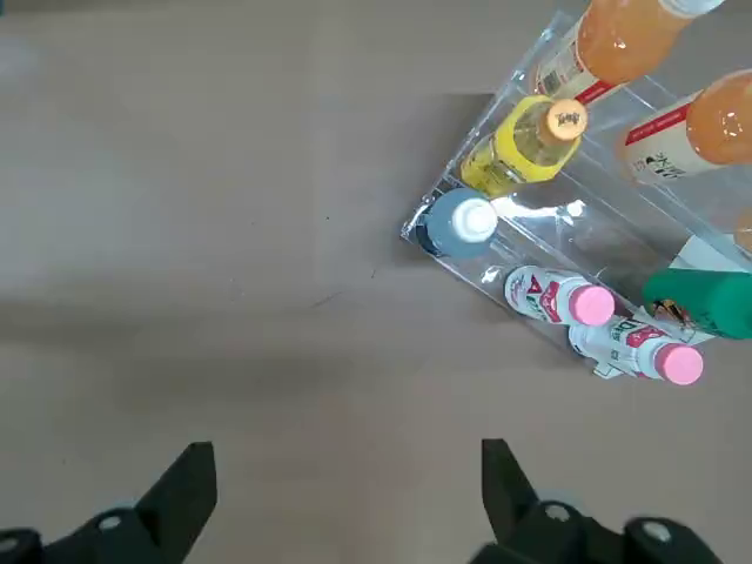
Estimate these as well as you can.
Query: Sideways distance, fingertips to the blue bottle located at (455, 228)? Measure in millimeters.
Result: 78 millimeters to the right or so.
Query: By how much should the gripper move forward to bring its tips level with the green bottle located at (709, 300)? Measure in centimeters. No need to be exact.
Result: The green bottle located at (709, 300): 28 centimeters.
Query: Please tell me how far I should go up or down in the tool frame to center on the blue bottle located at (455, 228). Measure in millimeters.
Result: Shift 74 millimeters up.
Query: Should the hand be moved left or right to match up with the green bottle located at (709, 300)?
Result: Should be right.
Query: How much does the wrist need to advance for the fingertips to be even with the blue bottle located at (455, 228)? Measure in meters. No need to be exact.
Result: Approx. 0.27 meters.
